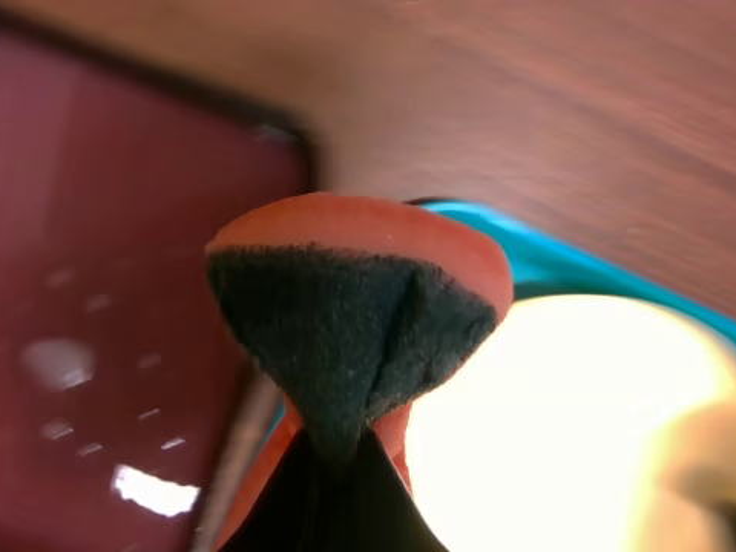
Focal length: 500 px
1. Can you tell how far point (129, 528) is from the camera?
Approximately 254 millimeters.
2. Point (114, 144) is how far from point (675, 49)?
Approximately 270 millimeters.
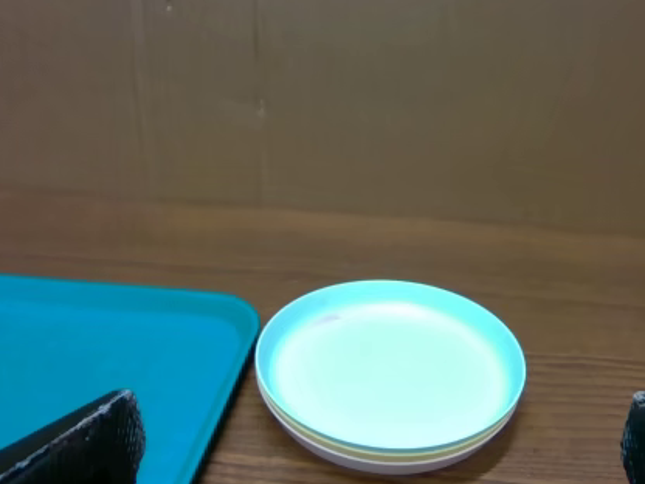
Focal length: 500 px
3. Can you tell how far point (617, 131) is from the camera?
Approximately 543 millimeters.
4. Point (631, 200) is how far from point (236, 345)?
Approximately 492 millimeters.
